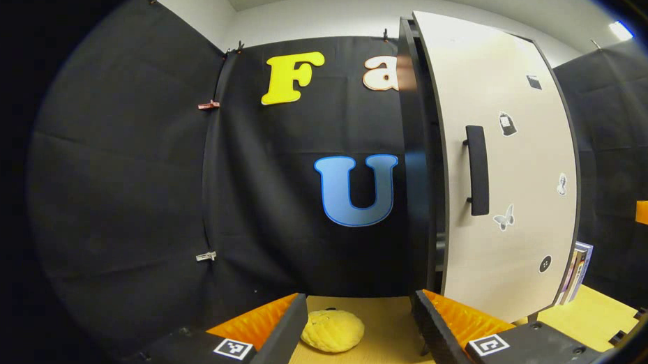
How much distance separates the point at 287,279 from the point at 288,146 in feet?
2.162

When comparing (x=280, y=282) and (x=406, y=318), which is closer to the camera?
(x=406, y=318)

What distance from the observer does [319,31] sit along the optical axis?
0.958m

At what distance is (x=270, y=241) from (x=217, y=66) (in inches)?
39.51

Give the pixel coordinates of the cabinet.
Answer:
[420,146]

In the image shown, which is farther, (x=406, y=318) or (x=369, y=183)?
(x=369, y=183)

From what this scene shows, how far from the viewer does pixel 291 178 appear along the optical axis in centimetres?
90.4

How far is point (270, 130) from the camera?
91.7 centimetres

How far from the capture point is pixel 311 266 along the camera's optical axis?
88.9 centimetres

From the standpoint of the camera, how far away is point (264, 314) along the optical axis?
0.108 meters

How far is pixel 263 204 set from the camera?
90.9 cm

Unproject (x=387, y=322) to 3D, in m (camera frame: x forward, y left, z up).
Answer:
(0.604, -0.200, -0.553)

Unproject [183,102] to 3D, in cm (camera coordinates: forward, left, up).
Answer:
(73.4, 59.5, 36.9)

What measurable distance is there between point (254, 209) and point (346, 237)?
40.9 cm

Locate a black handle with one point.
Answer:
[478, 170]

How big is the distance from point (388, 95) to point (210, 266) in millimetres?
1169

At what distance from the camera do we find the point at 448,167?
1.116ft

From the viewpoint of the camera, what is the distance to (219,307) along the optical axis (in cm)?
81.3
